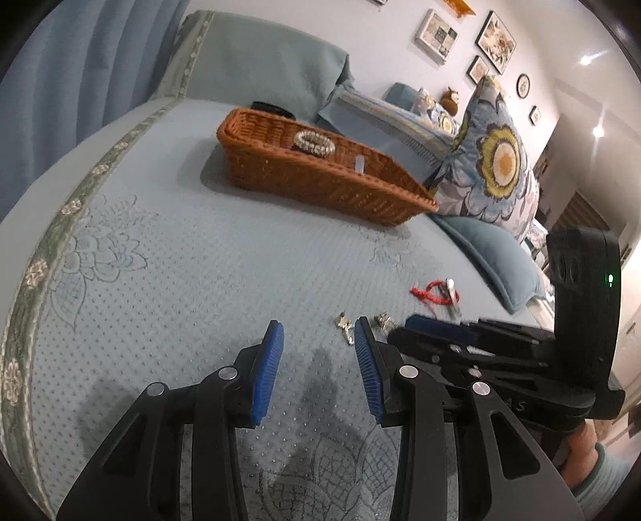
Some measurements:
Question: Is the floral pillow at x=493, y=160 more remote from the camera than the earring at x=343, y=324?
Answer: yes

Question: From this vantage point, how far off is the headboard cushion at x=261, y=60 in millimeters?
Answer: 747

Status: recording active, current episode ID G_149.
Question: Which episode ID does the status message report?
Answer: G_149

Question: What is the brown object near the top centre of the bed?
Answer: A wicker basket

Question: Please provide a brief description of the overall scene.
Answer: A bed with a pale, patterned cover holds a brown wicker basket, several pillows and a few small pieces of jewellery. Black gripper jaws with blue pads extend over the bed from the lower part of the view. Framed pictures hang on the white wall in the background.

Question: What's the range from the camera to the blue pillow at x=493, y=257 in millimeters?
Answer: 414

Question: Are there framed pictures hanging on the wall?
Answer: Yes, several framed pictures hang on the wall.

Question: Let me know the depth of the basket at x=321, y=180. Answer in millimeters.
Answer: 247

